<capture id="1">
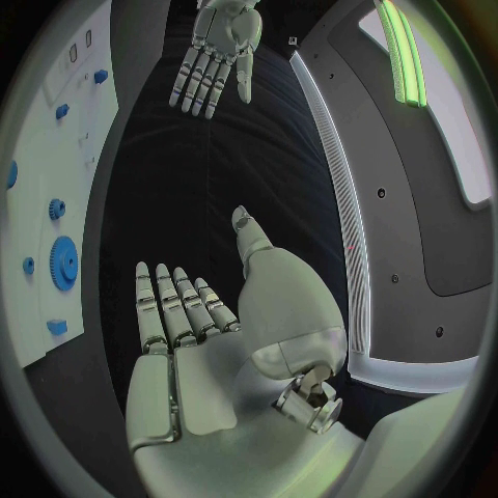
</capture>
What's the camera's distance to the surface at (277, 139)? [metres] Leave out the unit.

0.957

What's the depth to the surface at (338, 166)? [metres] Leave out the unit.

1.201

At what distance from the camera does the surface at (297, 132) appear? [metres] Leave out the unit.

1.120

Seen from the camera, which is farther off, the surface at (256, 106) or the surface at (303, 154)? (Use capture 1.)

surface at (303, 154)

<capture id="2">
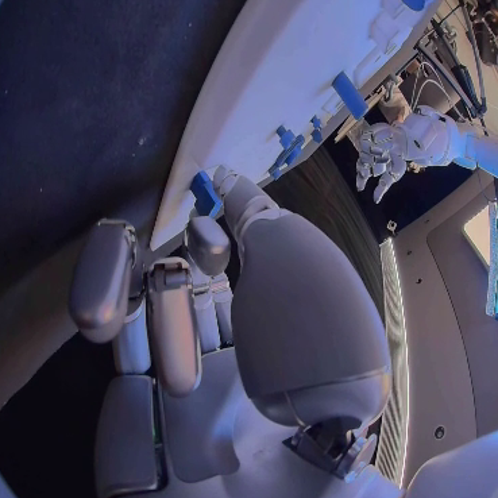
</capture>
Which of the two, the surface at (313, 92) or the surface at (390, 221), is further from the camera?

surface at (390, 221)

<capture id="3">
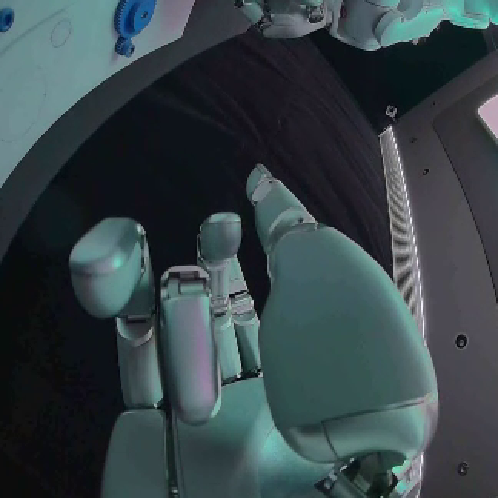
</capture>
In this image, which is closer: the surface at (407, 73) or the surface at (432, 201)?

surface at (432, 201)

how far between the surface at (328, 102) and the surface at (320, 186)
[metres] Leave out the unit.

0.993

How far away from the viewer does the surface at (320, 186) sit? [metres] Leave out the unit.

1.116

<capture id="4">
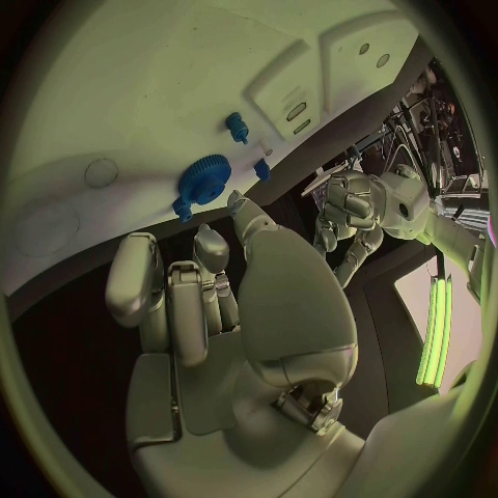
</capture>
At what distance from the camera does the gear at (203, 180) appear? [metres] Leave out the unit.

0.128

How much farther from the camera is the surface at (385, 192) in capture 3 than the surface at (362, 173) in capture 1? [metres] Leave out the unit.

0.809

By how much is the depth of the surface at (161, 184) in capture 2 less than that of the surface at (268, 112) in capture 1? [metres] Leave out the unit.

0.870

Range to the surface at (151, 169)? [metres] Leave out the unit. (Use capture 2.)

0.094

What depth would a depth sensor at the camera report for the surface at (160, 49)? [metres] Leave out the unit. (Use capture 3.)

0.296

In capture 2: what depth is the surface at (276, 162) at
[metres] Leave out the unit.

0.295

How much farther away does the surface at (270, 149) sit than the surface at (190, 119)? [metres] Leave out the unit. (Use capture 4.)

0.067

